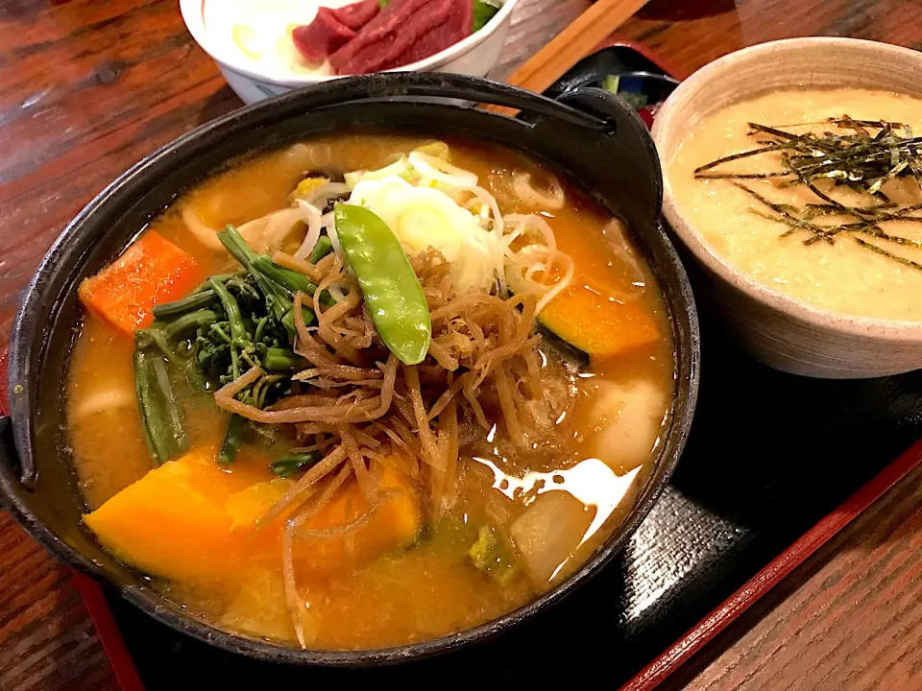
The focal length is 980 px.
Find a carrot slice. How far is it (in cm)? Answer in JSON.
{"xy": [140, 282], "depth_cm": 32.9}
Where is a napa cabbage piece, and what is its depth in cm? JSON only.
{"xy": [550, 534], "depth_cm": 29.4}
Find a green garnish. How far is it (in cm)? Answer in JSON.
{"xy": [223, 345], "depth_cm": 30.5}
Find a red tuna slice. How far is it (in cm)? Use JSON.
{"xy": [321, 36], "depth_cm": 43.7}
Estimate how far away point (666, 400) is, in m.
0.317
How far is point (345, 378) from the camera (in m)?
0.290
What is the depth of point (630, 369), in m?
0.323
